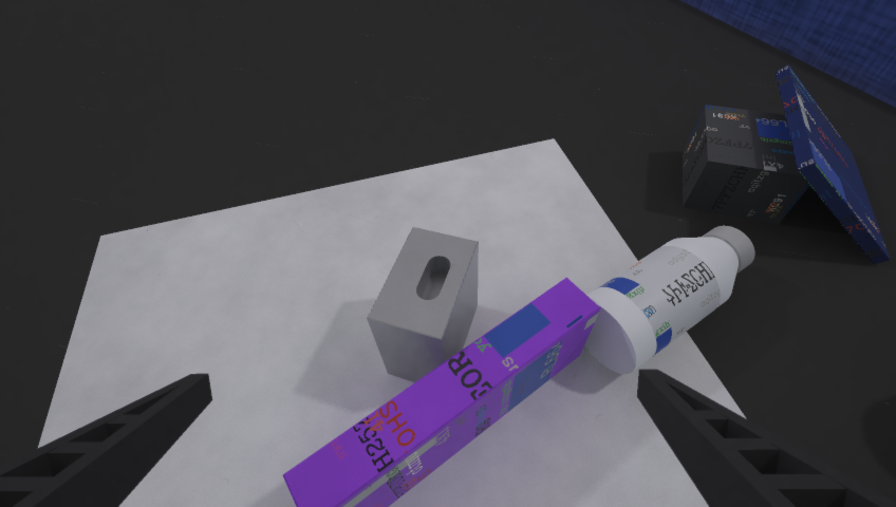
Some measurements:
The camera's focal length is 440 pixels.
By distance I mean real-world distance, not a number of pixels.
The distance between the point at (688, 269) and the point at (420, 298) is 149mm.
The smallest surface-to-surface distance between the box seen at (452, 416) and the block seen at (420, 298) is 5mm.
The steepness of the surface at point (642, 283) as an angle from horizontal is 13 deg.
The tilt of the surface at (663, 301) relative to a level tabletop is 21 deg.
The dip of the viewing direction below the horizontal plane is 52 deg.
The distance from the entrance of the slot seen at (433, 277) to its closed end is 13mm.
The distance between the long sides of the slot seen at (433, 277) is 12mm.
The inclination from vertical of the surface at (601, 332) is 0 deg.
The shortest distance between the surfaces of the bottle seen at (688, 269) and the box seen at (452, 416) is 7mm.
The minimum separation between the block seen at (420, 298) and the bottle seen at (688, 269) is 57mm.
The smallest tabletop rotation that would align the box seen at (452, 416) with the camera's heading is 57 deg.
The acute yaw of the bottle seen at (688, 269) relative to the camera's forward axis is 60 deg.
